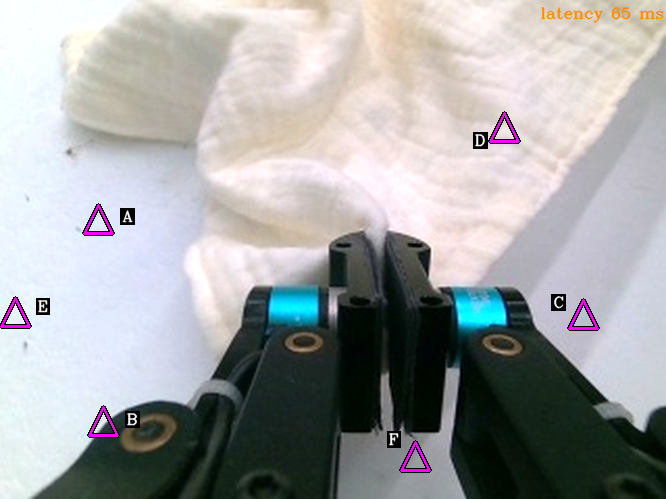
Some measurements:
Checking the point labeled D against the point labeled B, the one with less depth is the point labeled B.
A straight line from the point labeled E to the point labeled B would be 5.5 cm long.
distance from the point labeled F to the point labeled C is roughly 7.2 cm
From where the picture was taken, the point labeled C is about 14.7 cm away.
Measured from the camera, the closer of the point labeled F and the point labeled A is the point labeled F.
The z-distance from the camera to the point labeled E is 16.0 cm.
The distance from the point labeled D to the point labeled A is 16.4 cm.
